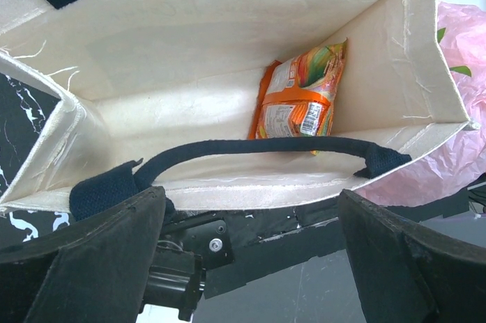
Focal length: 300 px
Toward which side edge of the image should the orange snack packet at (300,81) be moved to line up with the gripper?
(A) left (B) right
A

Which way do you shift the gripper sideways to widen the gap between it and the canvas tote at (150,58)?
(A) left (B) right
B

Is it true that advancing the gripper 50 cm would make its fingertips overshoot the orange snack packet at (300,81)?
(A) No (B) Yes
B

